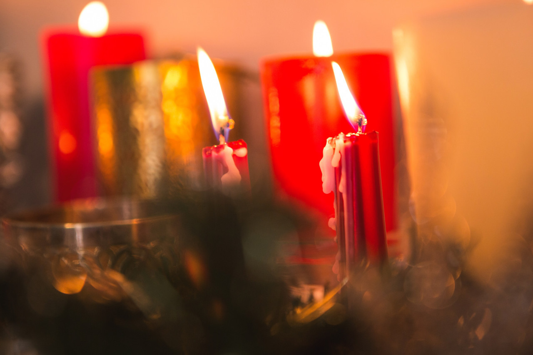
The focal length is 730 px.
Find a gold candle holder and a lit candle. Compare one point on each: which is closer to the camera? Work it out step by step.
Gold candle holder: pixel (153, 126), depth ~ 37.0 cm
Lit candle: pixel (355, 188), depth ~ 21.2 cm
Compare the depths: 21.2 < 37.0
Closer: lit candle
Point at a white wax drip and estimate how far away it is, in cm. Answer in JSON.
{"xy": [329, 180], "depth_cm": 21.7}
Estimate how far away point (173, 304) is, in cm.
21.3
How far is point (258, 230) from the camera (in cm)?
20.1
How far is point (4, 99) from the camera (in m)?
0.433
